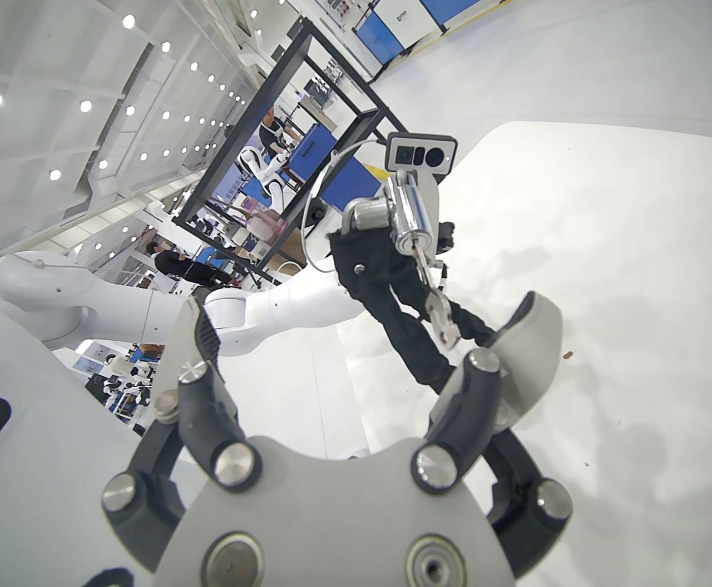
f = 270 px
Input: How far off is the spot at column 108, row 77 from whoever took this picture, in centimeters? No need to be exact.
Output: Somewhere near 366cm.
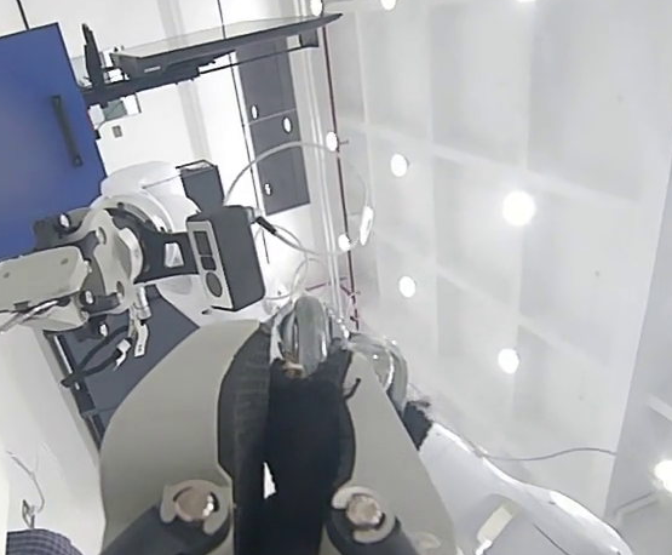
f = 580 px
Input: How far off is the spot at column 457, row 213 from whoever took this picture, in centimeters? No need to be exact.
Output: Somewhere near 525cm.
